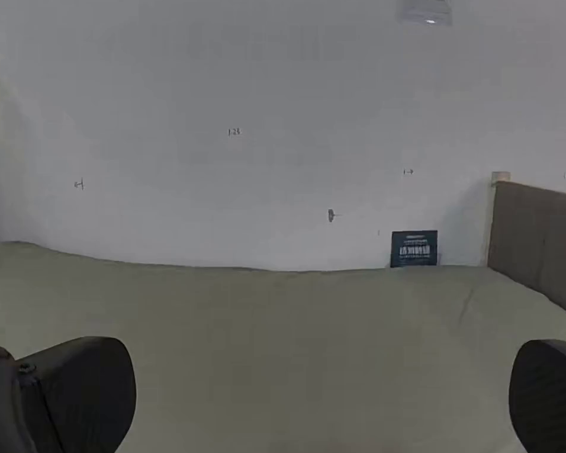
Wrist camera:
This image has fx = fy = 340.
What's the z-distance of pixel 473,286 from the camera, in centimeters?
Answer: About 88.6 cm
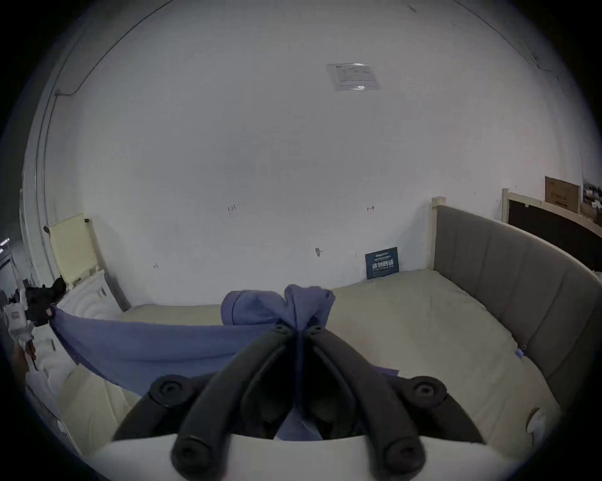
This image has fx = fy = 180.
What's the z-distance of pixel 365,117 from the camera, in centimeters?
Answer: About 62.8 cm
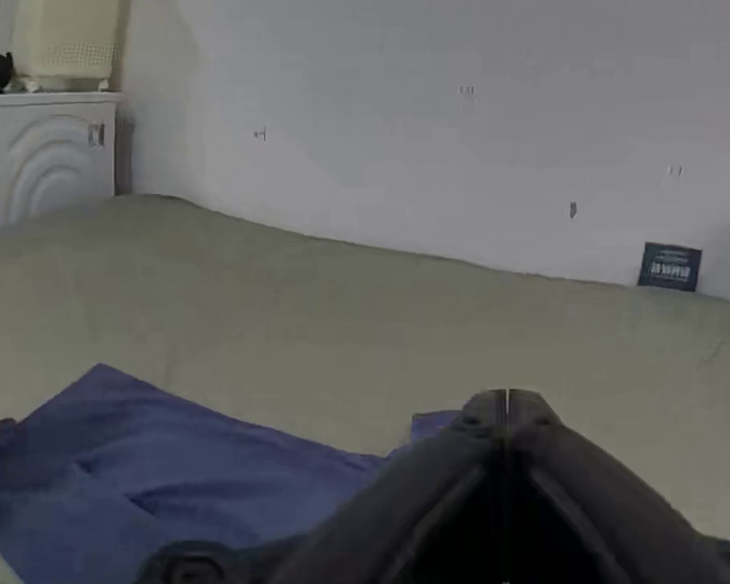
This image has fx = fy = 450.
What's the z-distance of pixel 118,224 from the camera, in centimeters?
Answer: About 121.1 cm
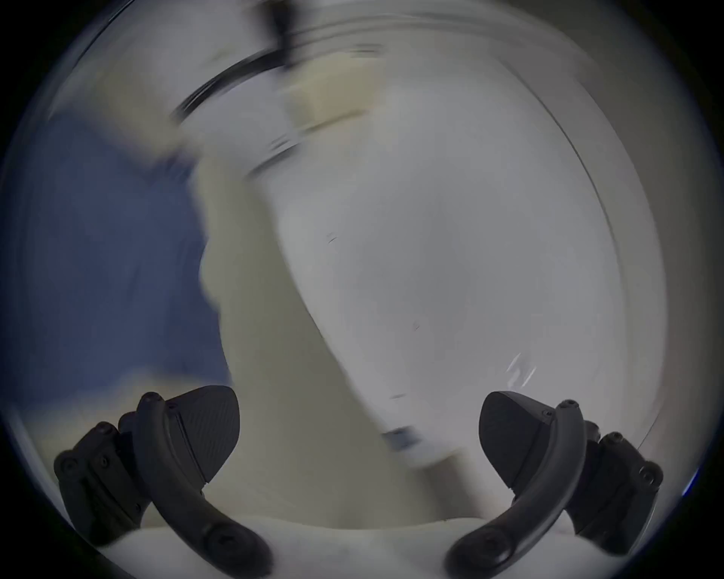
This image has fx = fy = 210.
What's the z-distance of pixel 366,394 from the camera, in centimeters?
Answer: About 115.5 cm
